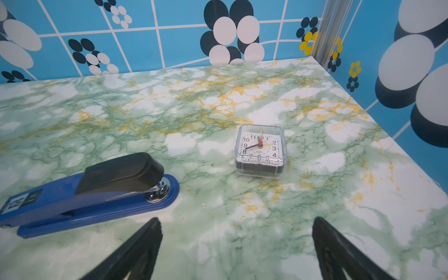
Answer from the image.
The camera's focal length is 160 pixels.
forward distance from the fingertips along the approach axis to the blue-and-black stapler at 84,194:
4.0 cm
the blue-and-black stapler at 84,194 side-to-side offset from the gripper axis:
12.6 cm to the left
